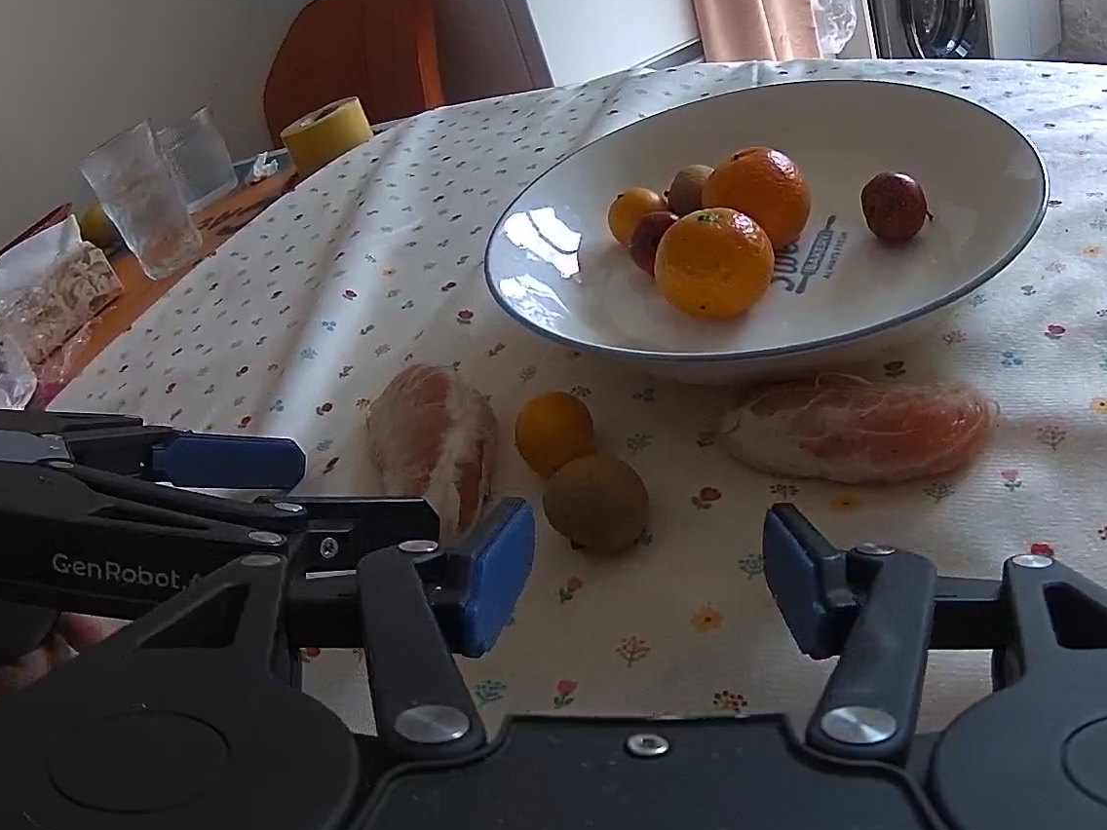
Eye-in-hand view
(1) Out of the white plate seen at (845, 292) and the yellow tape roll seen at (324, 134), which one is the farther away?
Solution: yellow tape roll
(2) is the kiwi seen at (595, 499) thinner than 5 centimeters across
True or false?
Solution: true
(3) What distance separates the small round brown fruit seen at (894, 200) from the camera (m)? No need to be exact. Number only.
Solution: 0.25
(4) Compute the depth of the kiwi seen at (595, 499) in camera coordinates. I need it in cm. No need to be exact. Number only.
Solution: 18
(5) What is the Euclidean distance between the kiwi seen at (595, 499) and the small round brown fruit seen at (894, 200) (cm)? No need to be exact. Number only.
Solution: 15
